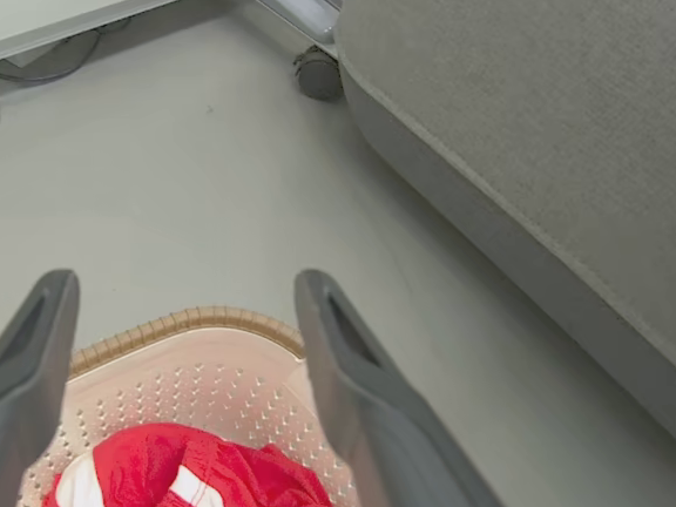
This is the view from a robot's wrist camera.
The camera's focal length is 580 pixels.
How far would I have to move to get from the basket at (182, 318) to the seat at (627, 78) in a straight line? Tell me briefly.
Roughly 28.8 centimeters.
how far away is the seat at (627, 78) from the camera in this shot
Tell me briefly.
Somewhere near 36.8 centimeters.
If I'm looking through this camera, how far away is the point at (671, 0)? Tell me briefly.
Maybe 34.2 centimeters.
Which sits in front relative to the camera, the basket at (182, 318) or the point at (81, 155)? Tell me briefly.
Looks like the basket at (182, 318).
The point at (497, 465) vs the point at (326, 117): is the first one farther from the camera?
no
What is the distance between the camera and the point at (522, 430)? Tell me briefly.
It's about 50.1 centimeters away.
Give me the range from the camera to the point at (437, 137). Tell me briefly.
It's roughly 48.5 centimeters from the lens.
